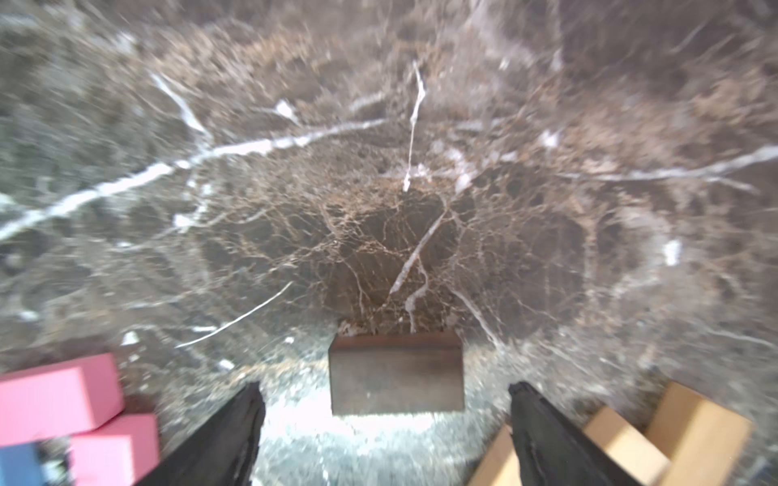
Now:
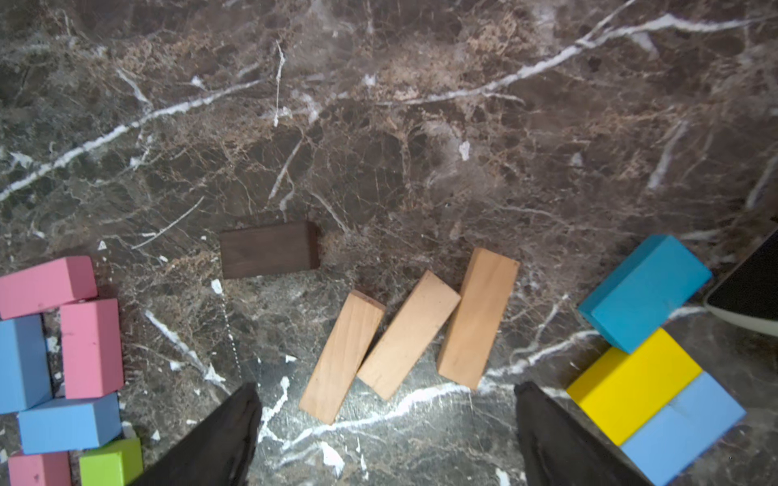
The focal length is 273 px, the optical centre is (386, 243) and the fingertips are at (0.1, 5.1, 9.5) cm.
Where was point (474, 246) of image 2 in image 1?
[670, 379]
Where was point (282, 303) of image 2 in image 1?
[402, 436]
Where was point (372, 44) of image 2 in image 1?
[558, 86]
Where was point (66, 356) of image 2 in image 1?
out of view
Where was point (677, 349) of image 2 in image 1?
out of view
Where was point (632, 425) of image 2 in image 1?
out of view
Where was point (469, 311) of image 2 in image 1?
[680, 480]
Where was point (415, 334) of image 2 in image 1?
out of view
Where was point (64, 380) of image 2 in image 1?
out of view
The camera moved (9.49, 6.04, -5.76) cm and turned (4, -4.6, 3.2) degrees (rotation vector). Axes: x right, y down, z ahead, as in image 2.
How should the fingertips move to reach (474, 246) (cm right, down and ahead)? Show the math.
Match in image 1: (670, 379)
Lens distortion: small
With the camera's turn undone = (670, 379) rotated by (-4, 4.6, -3.2) degrees = (742, 399)
Disparity in x = 742 - 474 = 268 px
Pixels from centre = 742 - 386 = 356 px
Depth = (focal length * move right - pixels from centre * move ahead) / disparity = (273 * 9.49 - 356 * (-5.76)) / 268 = (2590.77 - (-2050.56)) / 268 = 4641.33 / 268 = 17.3 cm
Right of the camera = (x - centre x) * depth / focal length = (474 - 386) * 17.3 / 273 = 5.6 cm
Down from the camera = (y - centre y) * depth / focal length = (246 - 243) * 17.3 / 273 = 0.2 cm
Offset = (right, down, depth) - fingertips = (5.6, 0.2, 17.3) - (0.1, 5.1, 9.5) = (5.5, -4.9, 7.8) cm
If I closed now, would that point be between the fingertips? no
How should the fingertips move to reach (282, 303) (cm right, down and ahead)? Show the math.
Match in image 1: (402, 436)
Lens distortion: small
With the camera's turn undone = (402, 436) rotated by (-4, 4.6, -3.2) degrees = (438, 466)
Disparity in y = 466 - 303 = 163 px
Pixels from centre = 466 - 243 = 223 px
Depth = (focal length * move down - pixels from centre * move ahead) / disparity = (273 * 6.04 - 223 * (-5.76)) / 163 = (1648.92 - (-1284.48)) / 163 = 2933.4 / 163 = 18.0 cm
Right of the camera ≈ -6.8 cm
Down from the camera ≈ 3.7 cm
Offset = (right, down, depth) - fingertips = (-6.8, 3.7, 18.0) - (0.1, 5.1, 9.5) = (-6.9, -1.4, 8.5) cm
If I closed now, would that point be between the fingertips? no
